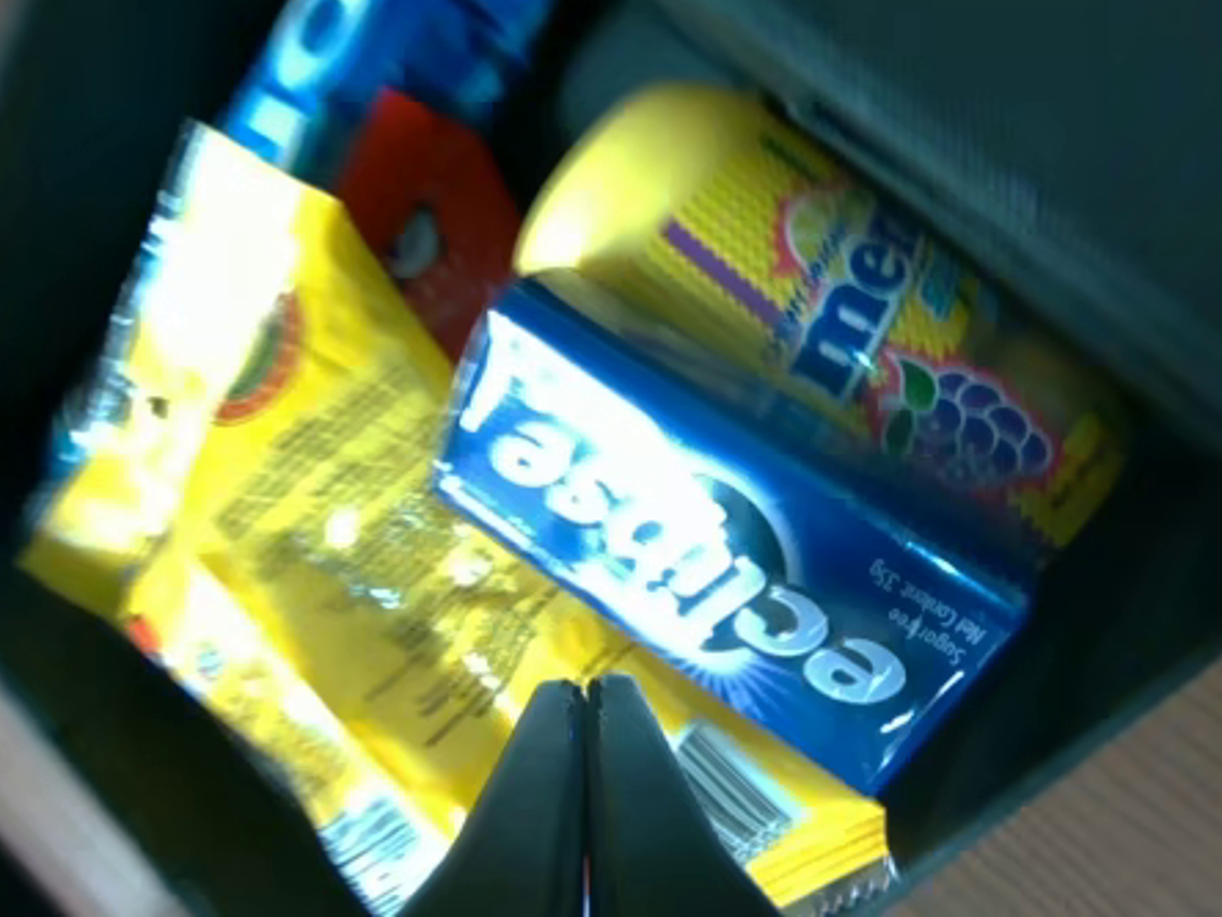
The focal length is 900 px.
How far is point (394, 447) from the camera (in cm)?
15.3
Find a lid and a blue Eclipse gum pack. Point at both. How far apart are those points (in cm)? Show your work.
Lid: at (1151, 103), depth ≈ 9.5 cm
Blue Eclipse gum pack: at (816, 585), depth ≈ 11.5 cm
Gap across the image ≈ 6.3 cm
Depth gap = 11.5 − 9.5 = 2.0 cm
Distance = √(gap across the image² + depth gap²) = √(6.3² + 2.0²) = 6.6 cm
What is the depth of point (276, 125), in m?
0.176
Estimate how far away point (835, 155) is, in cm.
13.6
